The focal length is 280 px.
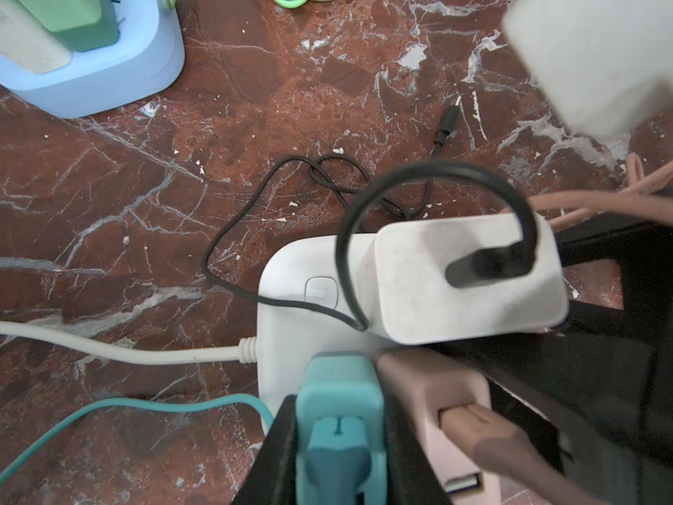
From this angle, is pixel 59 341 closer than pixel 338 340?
No

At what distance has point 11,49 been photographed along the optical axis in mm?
141

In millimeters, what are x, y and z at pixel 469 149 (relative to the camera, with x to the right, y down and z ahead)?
(84, -61, 176)

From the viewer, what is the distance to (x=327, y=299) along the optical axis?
0.436 feet

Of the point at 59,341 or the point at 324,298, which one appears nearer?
the point at 324,298

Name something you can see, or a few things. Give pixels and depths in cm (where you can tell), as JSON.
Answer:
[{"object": "white plug", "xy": [416, 280], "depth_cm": 8.0}, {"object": "black cable", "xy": [490, 262]}, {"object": "pink plug", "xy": [433, 389], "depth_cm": 8.0}, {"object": "white socket", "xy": [289, 314], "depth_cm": 13.3}, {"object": "teal plug", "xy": [337, 380], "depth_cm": 8.5}]

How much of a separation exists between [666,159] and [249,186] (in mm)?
263

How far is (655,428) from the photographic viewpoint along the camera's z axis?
0.159 feet

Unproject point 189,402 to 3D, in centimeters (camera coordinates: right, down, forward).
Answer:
(-8.3, 7.9, 16.3)

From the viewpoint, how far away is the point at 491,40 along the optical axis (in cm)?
18.4

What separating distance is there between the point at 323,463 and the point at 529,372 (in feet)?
0.181

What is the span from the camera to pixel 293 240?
172mm

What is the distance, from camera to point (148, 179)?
18.0cm

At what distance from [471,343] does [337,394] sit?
4.7 centimetres

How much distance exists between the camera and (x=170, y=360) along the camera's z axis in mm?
158

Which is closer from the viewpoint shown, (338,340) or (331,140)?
(338,340)

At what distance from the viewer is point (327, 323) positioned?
0.430 feet

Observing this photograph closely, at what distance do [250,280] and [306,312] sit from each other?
54 millimetres
